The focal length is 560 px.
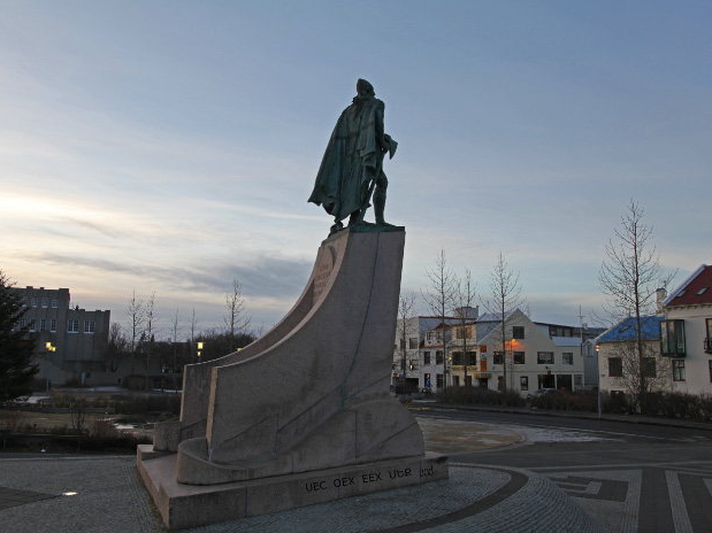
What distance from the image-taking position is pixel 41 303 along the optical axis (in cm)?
7210

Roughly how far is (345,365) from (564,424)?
71.8 feet

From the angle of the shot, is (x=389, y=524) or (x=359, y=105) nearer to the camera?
(x=389, y=524)

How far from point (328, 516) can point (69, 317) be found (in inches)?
3035

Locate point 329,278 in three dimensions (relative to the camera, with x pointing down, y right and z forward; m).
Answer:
(0.19, -0.42, 8.87)

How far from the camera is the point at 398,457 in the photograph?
27.6ft

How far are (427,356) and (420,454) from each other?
57006 mm

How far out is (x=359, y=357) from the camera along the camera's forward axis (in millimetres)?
8704

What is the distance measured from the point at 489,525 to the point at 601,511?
3269 mm

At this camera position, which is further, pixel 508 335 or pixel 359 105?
pixel 508 335

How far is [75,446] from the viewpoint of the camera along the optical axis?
14.2 m

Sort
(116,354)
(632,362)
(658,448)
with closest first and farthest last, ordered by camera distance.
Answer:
(658,448), (632,362), (116,354)

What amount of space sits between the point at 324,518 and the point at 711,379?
38.8m

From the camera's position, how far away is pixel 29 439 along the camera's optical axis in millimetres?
14188

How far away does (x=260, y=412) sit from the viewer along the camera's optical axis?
744 cm

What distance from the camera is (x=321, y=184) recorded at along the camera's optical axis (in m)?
10.3

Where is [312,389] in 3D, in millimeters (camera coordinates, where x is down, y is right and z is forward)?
(1773, -627, 8009)

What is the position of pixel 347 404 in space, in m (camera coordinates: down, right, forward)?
(2.09, -0.12, 8.41)

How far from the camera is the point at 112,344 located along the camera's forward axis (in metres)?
75.7

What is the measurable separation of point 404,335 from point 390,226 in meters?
50.5

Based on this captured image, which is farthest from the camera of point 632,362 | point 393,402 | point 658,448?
point 632,362

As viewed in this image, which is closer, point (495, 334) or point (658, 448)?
point (658, 448)

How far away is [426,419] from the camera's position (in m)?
28.2
